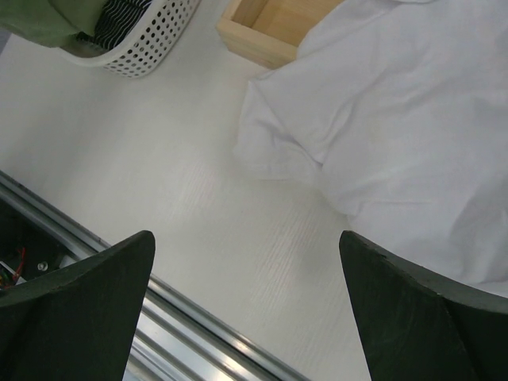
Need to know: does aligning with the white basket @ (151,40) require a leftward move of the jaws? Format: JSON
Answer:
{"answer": true}
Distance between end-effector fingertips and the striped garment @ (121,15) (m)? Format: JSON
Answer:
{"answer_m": 0.431}
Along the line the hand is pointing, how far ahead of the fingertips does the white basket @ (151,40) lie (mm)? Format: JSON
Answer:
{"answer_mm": 320}
